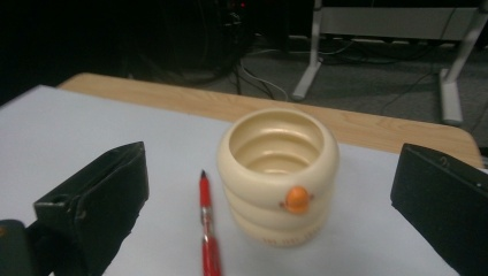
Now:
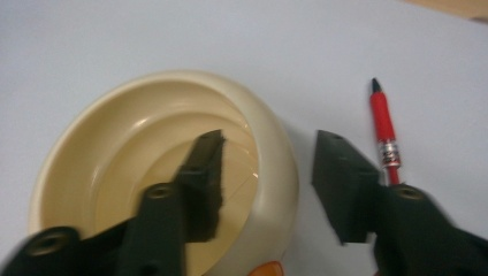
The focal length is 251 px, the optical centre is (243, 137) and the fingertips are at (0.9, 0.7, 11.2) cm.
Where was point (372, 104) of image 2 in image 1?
[200, 184]
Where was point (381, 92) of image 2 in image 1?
[205, 178]
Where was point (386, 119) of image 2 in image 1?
[206, 194]
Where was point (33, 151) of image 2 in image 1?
out of view
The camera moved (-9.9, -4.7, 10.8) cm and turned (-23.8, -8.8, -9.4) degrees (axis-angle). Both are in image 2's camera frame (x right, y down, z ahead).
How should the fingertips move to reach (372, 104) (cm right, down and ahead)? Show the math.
In image 1: (200, 184)
Lens distortion: small
With the camera's turn undone = (200, 184) rotated by (23.8, 8.8, 9.4) degrees = (241, 74)
Shift in x = 241 − 372 = -131 px
Pixels from centre = 241 − 243 = -2 px
Depth = (focal length × move right − pixels from centre × move ahead) / shift = (251 × (-9.9) − (-2) × 10.8) / (-131) = (-2484.9 − (-21.6)) / (-131) = -2463.3 / (-131) = 18.8 cm
Right of the camera = (x − centre x) × depth / focal length = (372 − 243) × 18.8 / 251 = 9.7 cm
Down from the camera = (y − centre y) × depth / focal length = (104 − 137) × 18.8 / 251 = -2.5 cm
From the fingertips = (right, down, depth) − fingertips = (9.7, -2.5, 18.8) − (0.9, 0.7, 11.2) = (8.8, -3.2, 7.6) cm
Would the fingertips close on that exact spot? no
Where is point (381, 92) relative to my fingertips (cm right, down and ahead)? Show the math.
In image 1: (205, 178)
Lens distortion: small
With the camera's turn undone = (205, 178) rotated by (23.8, 8.8, 9.4) degrees = (246, 69)
Shift in x = 246 − 381 = -135 px
Pixels from centre = 246 − 243 = 3 px
Depth = (focal length × move right − pixels from centre × move ahead) / shift = (251 × (-9.9) − 3 × 10.8) / (-135) = (-2484.9 − 32.4) / (-135) = -2517.3 / (-135) = 18.6 cm
Right of the camera = (x − centre x) × depth / focal length = (381 − 243) × 18.6 / 251 = 10.2 cm
Down from the camera = (y − centre y) × depth / focal length = (92 − 137) × 18.6 / 251 = -3.3 cm
From the fingertips = (right, down, depth) − fingertips = (10.2, -3.3, 18.6) − (0.9, 0.7, 11.2) = (9.3, -4.0, 7.4) cm
Would the fingertips close on that exact spot? no
